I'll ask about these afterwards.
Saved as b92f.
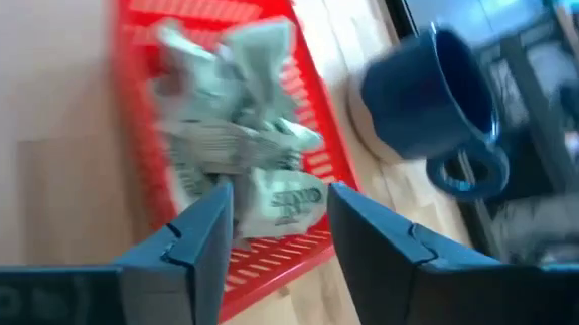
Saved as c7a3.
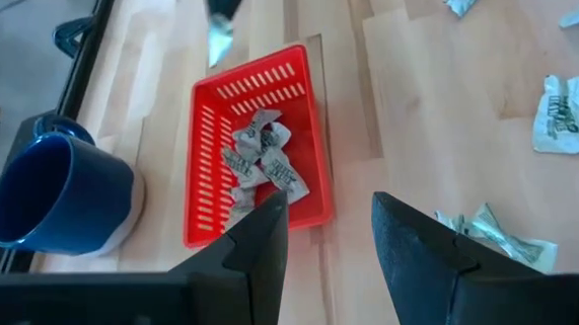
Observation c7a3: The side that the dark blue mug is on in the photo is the left.
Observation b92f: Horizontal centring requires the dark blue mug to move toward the left.
